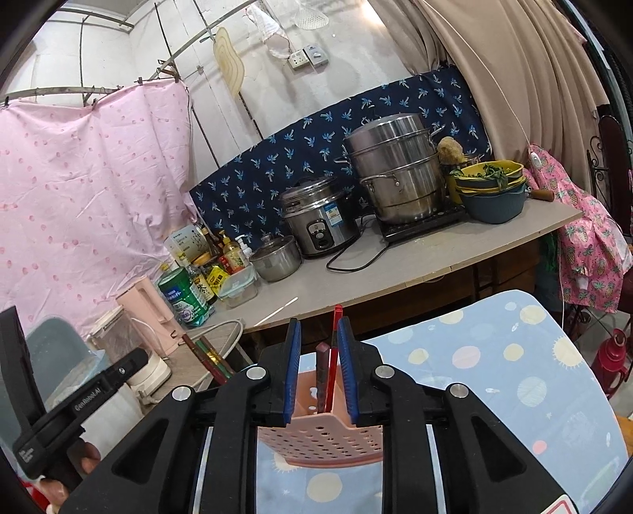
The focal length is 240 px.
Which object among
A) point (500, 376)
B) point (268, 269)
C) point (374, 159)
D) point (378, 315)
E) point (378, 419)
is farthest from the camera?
point (268, 269)

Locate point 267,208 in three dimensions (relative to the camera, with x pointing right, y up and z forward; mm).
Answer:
(-247, 280, 1154)

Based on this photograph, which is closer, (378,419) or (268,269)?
(378,419)

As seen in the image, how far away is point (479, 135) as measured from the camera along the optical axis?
731mm

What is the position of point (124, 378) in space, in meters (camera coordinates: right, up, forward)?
(-0.162, -0.095, 0.140)

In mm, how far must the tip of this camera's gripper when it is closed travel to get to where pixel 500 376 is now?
310

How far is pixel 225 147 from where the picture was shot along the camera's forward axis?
111.5 cm

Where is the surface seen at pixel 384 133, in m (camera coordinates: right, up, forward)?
(0.184, 0.367, 0.590)

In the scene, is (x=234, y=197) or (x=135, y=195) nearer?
(x=135, y=195)

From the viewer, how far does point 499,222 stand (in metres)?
0.551

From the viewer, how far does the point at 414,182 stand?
639mm

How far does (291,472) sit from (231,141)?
1.328 metres

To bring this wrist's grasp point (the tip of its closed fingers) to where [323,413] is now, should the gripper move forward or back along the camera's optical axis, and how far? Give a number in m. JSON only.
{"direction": "forward", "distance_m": 0.067}

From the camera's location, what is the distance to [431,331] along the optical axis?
405 millimetres

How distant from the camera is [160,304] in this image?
598 millimetres

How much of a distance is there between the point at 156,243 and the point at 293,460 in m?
1.022

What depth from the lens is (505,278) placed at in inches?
24.12

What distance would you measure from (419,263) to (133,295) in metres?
0.801

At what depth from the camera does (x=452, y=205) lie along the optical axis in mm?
689

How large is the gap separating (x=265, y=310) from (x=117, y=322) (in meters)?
0.439

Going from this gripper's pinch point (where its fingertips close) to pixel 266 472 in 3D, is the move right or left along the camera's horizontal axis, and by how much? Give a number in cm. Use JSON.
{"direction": "left", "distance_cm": 8.1}

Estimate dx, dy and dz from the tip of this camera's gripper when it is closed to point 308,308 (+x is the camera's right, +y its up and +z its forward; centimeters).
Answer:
(-2.6, -7.1, 48.9)

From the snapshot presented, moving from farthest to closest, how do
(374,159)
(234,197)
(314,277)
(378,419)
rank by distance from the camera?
(234,197)
(314,277)
(374,159)
(378,419)

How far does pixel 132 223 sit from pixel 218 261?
0.425 meters

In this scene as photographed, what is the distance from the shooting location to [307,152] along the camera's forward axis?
98.4 cm

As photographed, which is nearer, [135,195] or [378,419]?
[378,419]

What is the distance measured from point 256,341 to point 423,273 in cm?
56.4
